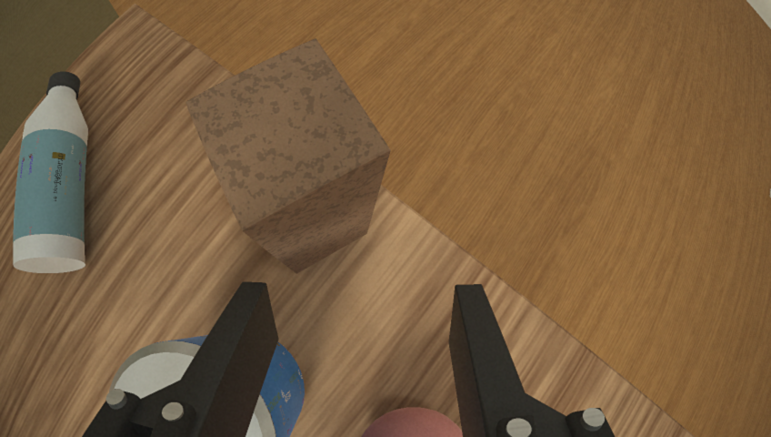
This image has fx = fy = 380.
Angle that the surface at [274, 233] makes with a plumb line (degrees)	0 degrees
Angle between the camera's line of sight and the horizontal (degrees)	75 degrees
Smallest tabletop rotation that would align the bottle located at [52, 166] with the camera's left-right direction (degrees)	77 degrees
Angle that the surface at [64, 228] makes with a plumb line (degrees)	23 degrees
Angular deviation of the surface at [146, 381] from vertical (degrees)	90 degrees
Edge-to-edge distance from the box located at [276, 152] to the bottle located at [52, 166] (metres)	0.132 m
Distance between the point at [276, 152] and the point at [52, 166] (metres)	0.205 m
